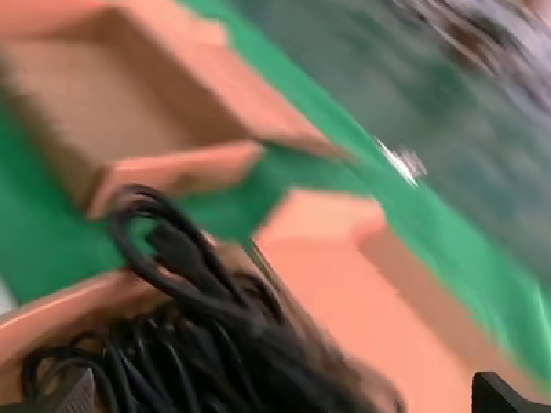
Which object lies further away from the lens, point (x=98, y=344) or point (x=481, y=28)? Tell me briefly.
Looks like point (x=481, y=28).

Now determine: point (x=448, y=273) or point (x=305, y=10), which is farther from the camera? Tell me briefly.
Point (x=305, y=10) is farther.

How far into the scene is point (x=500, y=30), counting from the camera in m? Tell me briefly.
Depth: 4.26 m.

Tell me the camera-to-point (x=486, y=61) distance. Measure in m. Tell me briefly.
The camera is 4.29 m from point (x=486, y=61).

